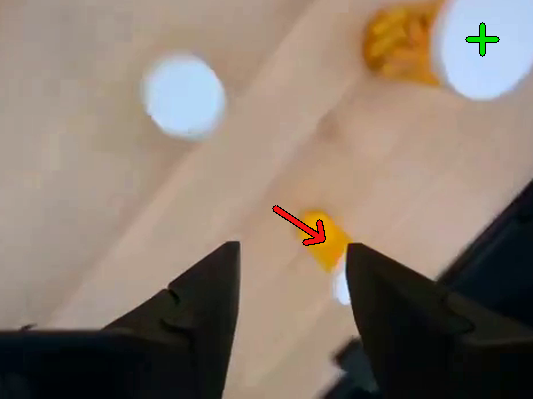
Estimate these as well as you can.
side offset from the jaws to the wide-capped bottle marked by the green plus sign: 75mm right
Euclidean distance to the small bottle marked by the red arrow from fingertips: 106mm
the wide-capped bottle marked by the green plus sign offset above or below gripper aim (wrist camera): 64mm up
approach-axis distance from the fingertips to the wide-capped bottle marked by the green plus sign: 60mm
